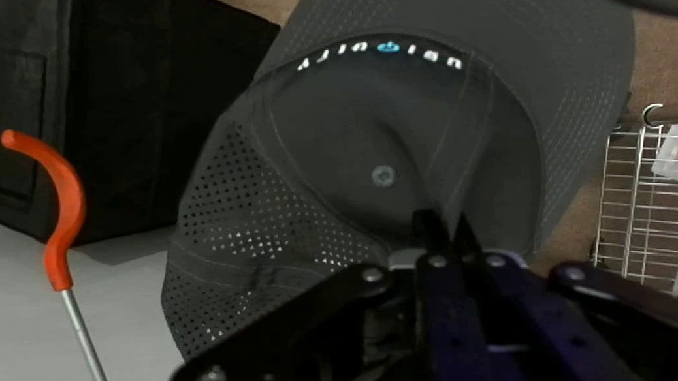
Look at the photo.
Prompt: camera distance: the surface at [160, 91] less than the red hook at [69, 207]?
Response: nope

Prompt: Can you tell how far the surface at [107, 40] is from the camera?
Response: 102.0 centimeters

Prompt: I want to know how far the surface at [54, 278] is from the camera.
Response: 38.8 centimeters

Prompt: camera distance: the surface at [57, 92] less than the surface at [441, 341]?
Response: nope

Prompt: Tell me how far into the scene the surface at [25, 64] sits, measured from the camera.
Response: 104.7 centimeters

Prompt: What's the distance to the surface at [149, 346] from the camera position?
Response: 90.2 centimeters

